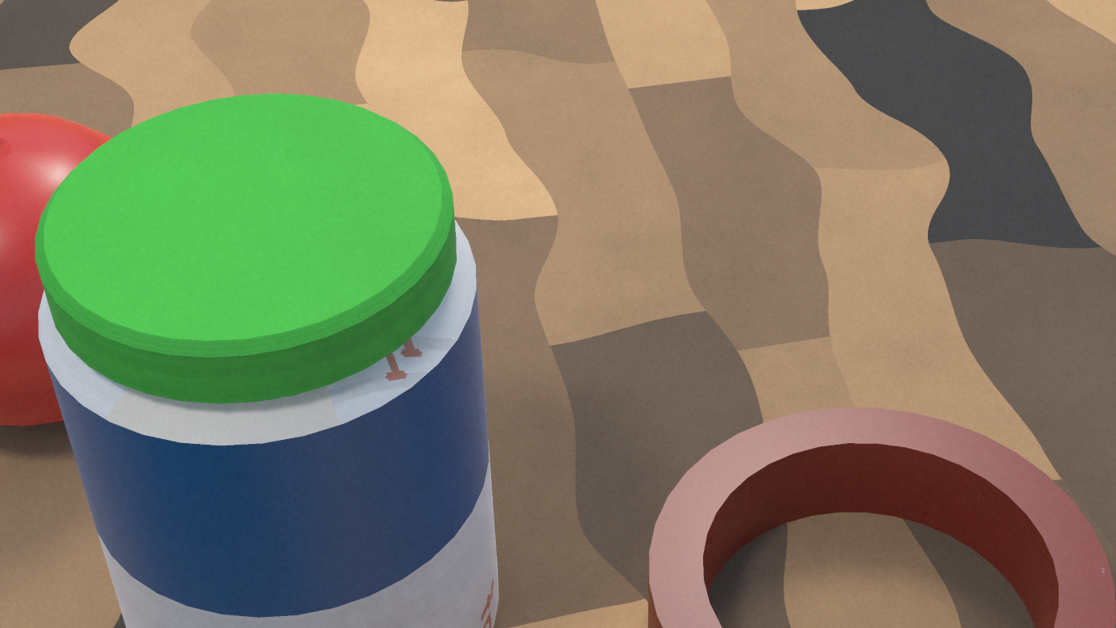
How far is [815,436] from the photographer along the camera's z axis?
409 millimetres

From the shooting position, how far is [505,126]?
545 millimetres

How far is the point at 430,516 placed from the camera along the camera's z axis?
0.341 metres

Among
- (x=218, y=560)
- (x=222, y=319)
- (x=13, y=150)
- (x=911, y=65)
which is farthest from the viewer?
(x=911, y=65)

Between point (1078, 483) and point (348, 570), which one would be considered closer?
point (348, 570)

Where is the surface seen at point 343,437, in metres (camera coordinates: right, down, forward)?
(-0.038, 0.022, 0.312)

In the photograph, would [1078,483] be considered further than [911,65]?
No

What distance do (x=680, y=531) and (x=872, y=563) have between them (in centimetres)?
5.3

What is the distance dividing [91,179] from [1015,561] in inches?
8.69

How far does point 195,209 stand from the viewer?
0.324 metres

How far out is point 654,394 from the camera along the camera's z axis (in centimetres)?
45.5

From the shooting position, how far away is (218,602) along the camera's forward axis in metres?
0.337

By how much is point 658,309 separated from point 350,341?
0.187 meters

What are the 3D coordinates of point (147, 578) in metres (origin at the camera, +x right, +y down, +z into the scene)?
(-0.080, 0.052, 0.342)

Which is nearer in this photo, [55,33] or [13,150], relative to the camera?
[13,150]

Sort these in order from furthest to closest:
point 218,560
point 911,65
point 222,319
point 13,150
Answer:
point 911,65 → point 13,150 → point 218,560 → point 222,319

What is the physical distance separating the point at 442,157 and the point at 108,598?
0.183m

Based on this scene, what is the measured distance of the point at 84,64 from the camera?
0.577 metres

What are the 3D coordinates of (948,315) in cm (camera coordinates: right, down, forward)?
(10.6, 0.0, 47.5)

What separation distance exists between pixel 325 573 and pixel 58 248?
0.257ft

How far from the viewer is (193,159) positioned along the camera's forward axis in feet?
1.100

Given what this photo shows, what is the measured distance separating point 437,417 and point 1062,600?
0.143 meters

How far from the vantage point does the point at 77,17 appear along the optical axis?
1.963 ft
